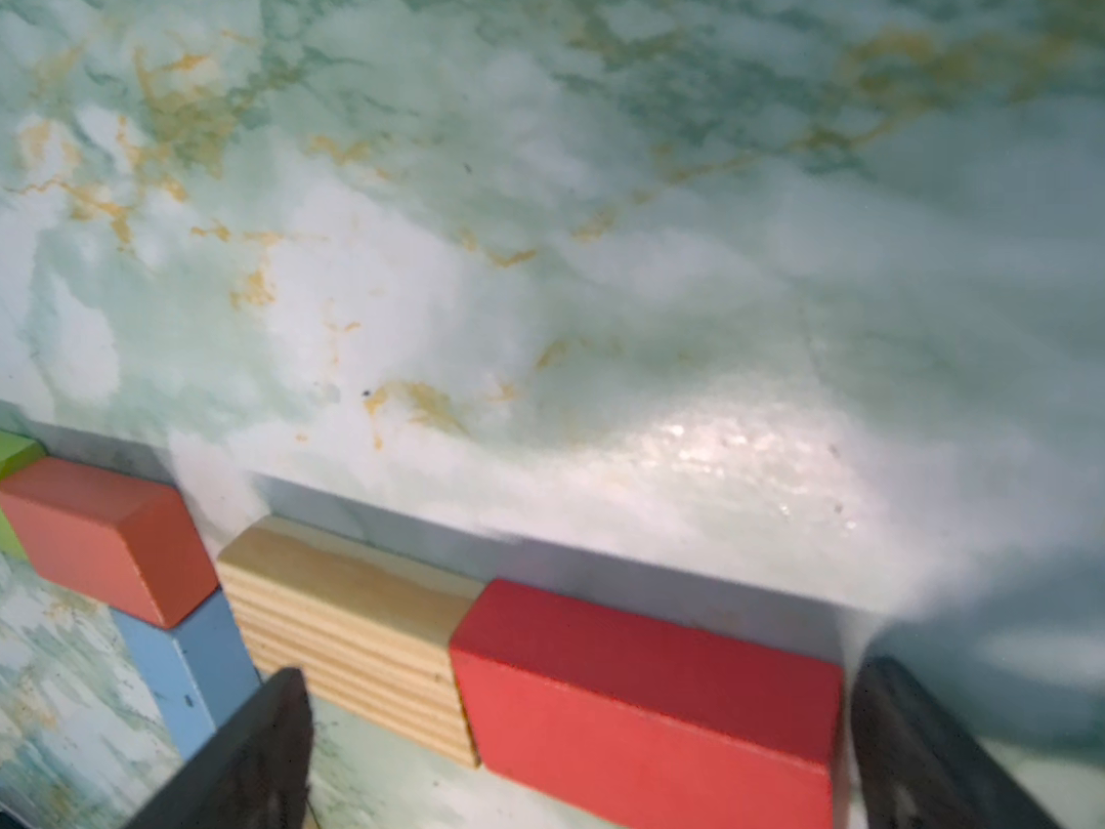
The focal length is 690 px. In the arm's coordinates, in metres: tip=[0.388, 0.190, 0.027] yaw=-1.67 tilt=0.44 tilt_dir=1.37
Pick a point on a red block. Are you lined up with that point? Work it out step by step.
Red block: pixel (669, 726)
Where the gripper would land: (595, 656)
Offset right in the picture ~ 0.012 m
Offset up in the picture ~ -0.003 m
Picture right, in the arm's axes = (cos(yaw), sin(yaw)) = (cos(-1.67), sin(-1.67)) = (-0.099, -0.995)
Picture up, in the arm's axes = (-sin(yaw), cos(yaw)) = (0.995, -0.099)
Move = offset right * picture right + offset up * picture up = 0.012 * (-0.099, -0.995) + (-0.003) * (0.995, -0.099) = (-0.004, -0.012) m
Goal = tip + move = (0.388, 0.190) + (-0.004, -0.012) = (0.384, 0.178) m
Distance to move = sqrt((-0.004)**2 + (-0.012)**2) = 0.013 m
Lined up (within 0.02 m)? 0.013 < 0.02, so yes
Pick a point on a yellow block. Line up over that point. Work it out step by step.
Yellow block: pixel (341, 611)
Where the gripper would land: (595, 656)
Offset right in the picture ~ -0.047 m
Offset up in the picture ~ -0.011 m (measured parallel to the ground, though from here the point appears above the landing spot)
Picture right, in the arm's axes = (cos(yaw), sin(yaw)) = (cos(-1.67), sin(-1.67)) = (-0.099, -0.995)
Picture up, in the arm's axes = (-sin(yaw), cos(yaw)) = (0.995, -0.099)
Move = offset right * picture right + offset up * picture up = -0.047 * (-0.099, -0.995) + (-0.011) * (0.995, -0.099) = (-0.006, 0.048) m
Goal = tip + move = (0.388, 0.190) + (-0.006, 0.048) = (0.382, 0.238) m
Distance to move = sqrt((-0.006)**2 + 0.048**2) = 0.048 m
Lined up before the move (within 0.02 m)? 0.048 >= 0.02, so no
